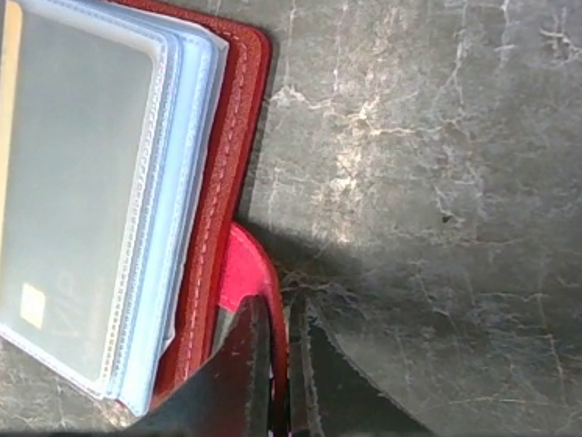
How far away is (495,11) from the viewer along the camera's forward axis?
122 millimetres

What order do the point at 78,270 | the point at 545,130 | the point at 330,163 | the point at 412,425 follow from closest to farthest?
the point at 412,425
the point at 545,130
the point at 330,163
the point at 78,270

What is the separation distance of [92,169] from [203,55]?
4.1 cm

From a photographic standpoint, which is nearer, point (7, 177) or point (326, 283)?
point (326, 283)

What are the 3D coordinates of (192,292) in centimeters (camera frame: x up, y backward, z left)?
(-1.8, -16.0, 2.3)

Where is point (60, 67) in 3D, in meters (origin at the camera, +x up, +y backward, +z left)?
(0.036, -0.160, 0.055)

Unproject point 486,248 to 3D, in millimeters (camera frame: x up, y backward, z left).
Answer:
(-6, -131, -38)

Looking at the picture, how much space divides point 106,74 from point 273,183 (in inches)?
1.79

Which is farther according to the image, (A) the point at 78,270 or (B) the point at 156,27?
(A) the point at 78,270

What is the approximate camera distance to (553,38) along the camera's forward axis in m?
0.118

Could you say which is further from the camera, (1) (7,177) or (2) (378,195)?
(1) (7,177)

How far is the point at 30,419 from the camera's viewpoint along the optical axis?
0.207 m

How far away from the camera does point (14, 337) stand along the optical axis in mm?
186

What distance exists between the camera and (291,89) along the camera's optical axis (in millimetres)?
144

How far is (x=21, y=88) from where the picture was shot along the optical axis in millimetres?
166

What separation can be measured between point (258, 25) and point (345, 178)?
38 millimetres

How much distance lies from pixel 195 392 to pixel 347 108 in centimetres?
7.0

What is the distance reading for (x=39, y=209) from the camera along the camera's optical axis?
17.1 cm

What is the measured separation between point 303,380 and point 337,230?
0.053 meters

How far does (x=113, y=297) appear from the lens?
0.541ft

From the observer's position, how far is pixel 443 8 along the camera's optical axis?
0.413 ft

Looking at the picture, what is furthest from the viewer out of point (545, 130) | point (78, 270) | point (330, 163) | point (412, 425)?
point (78, 270)
